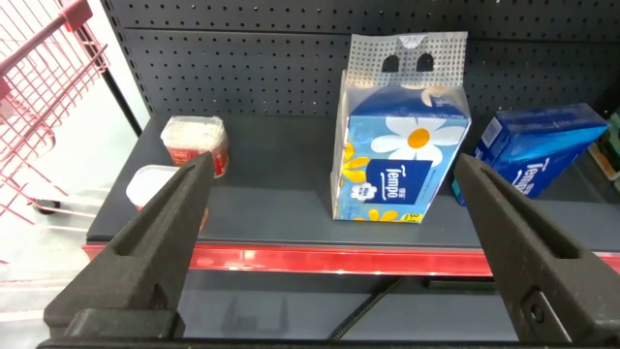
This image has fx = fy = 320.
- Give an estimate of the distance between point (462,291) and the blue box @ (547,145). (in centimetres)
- 54.6 cm
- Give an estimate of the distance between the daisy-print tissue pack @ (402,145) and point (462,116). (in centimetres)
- 6.7 cm
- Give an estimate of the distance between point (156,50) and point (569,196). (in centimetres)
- 73.8 cm
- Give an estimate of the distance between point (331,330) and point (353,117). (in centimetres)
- 61.4 cm
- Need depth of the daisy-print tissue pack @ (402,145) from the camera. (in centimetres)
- 35.3 cm
